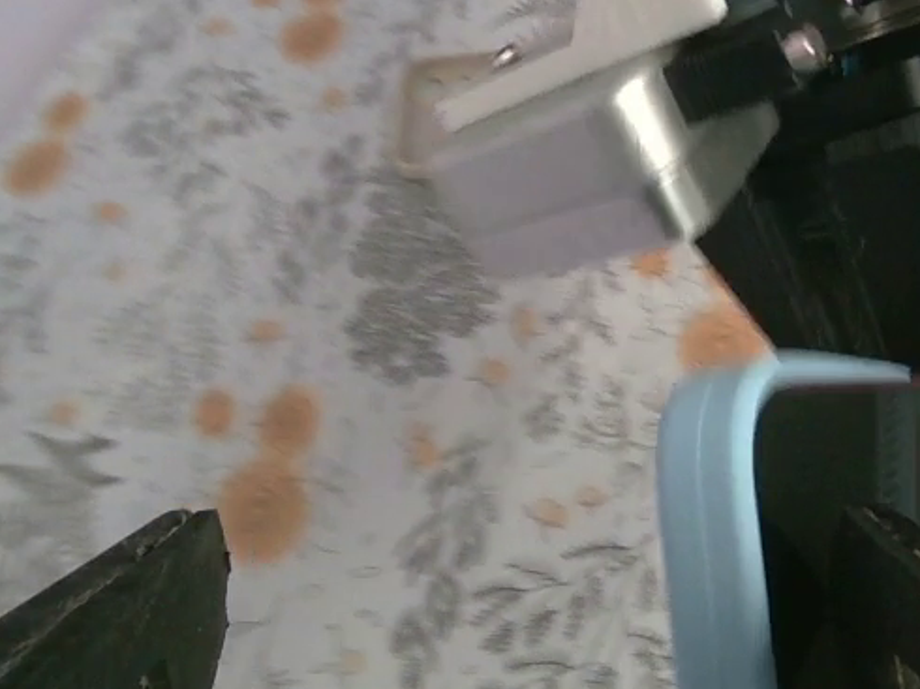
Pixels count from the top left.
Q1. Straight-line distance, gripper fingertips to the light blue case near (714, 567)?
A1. Roughly 2.2 centimetres.

